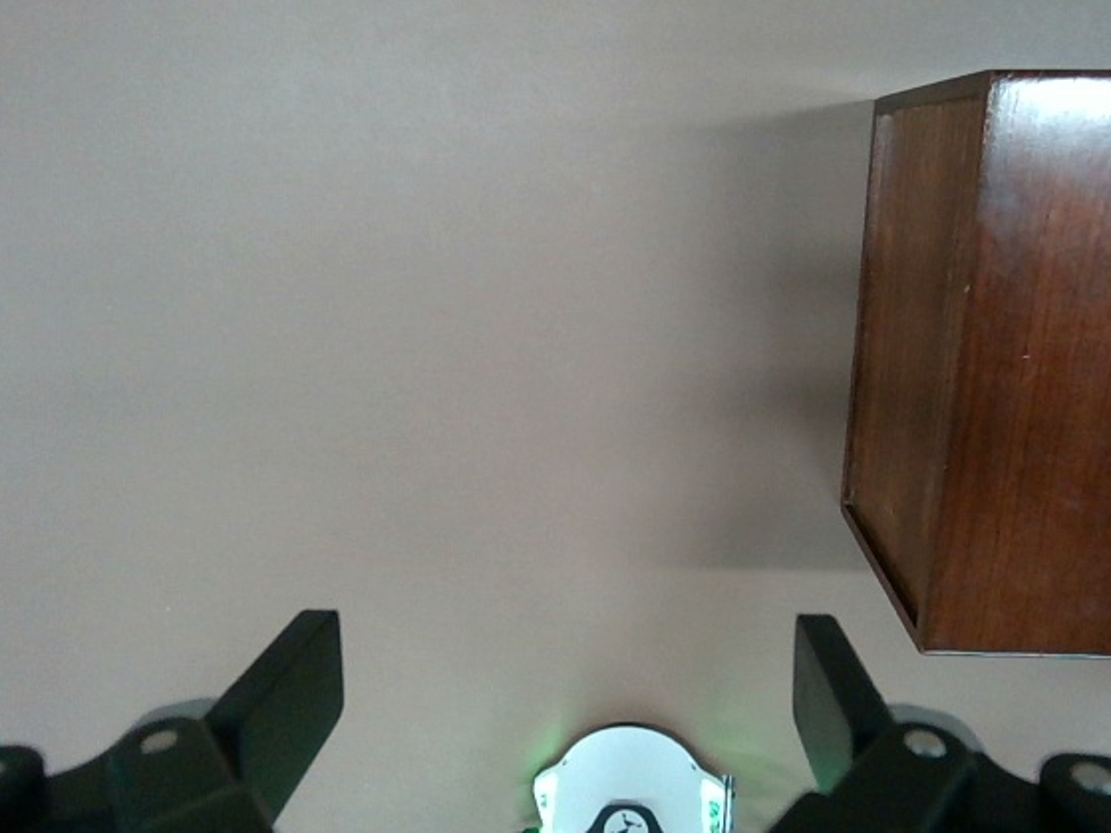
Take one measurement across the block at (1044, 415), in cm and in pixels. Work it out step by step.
Physical size: about 34.2 cm
Edge pixels: (1044, 72), (1044, 653)
Size in the image = 653 - 72 = 581 px
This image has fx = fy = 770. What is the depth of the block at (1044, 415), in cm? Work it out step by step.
Depth = focal length * physical size / size in the image = 770 * 34.2 / 581 = 45.3 cm
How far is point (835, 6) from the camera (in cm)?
58.2
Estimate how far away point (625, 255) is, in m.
0.636
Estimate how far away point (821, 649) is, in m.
0.133
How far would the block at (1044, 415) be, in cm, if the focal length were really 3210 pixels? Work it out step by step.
Depth = focal length * physical size / size in the image = 3210 * 34.2 / 581 = 189.0 cm
